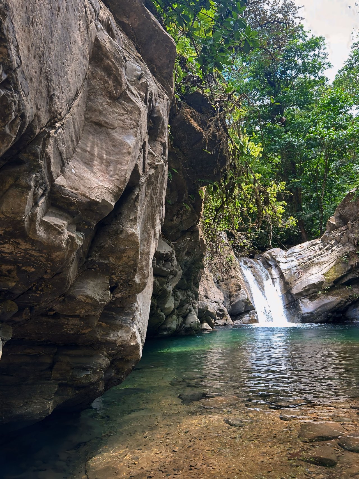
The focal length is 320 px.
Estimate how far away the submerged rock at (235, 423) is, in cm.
362.5
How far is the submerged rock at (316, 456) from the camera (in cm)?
276.2
